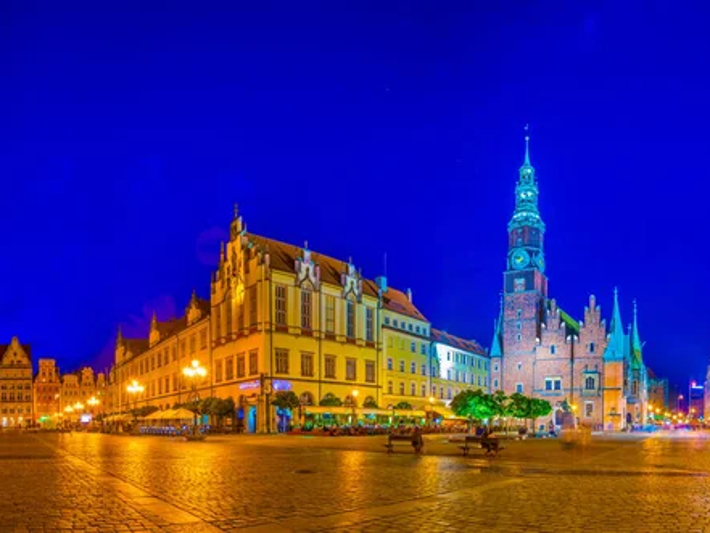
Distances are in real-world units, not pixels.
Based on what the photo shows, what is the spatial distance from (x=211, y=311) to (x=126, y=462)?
177 ft

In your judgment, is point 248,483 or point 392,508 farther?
point 248,483

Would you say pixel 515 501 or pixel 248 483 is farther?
pixel 248 483

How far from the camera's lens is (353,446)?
1526 inches

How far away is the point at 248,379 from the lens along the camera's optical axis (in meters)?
67.9

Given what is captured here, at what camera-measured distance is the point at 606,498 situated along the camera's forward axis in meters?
15.1

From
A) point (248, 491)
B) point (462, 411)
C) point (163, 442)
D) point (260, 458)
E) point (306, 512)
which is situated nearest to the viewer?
point (306, 512)

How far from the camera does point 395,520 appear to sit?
1195cm

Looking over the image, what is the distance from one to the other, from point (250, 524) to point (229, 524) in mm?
316

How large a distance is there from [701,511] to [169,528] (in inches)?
347

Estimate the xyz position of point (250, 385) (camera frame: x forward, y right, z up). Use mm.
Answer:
(66978, -9151, -10429)

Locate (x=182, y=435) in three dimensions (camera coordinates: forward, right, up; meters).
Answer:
(58.56, -13.22, -12.99)

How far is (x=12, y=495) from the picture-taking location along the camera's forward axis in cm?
1530

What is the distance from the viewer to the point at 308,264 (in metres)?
71.6

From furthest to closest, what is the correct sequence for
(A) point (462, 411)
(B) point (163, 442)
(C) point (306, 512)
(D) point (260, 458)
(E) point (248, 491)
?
(A) point (462, 411) → (B) point (163, 442) → (D) point (260, 458) → (E) point (248, 491) → (C) point (306, 512)

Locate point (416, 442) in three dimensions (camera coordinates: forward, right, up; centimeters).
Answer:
(3215, 252, -728)

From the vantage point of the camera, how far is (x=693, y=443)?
1829 inches

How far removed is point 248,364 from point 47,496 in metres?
54.0

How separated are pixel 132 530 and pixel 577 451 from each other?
25668 mm

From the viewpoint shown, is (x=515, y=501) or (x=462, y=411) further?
(x=462, y=411)

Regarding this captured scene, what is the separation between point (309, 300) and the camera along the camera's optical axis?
71.7 m

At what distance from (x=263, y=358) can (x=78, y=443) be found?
21637mm

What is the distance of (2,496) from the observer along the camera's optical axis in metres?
15.0
